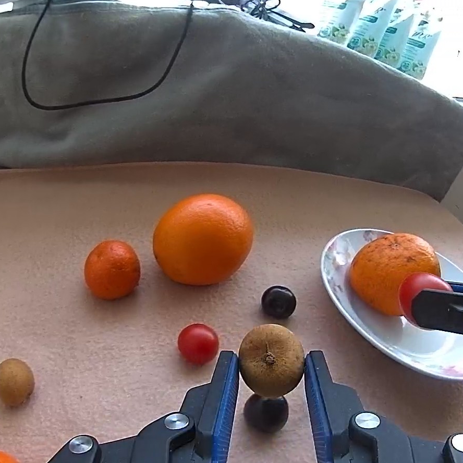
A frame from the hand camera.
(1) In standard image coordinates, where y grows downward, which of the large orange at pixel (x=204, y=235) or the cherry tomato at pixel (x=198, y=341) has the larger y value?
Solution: the cherry tomato
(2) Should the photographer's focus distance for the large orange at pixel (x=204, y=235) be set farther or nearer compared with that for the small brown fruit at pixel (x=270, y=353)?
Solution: farther
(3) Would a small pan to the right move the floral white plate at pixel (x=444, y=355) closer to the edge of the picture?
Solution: no
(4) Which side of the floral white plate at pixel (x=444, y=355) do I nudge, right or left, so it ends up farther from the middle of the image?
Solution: left
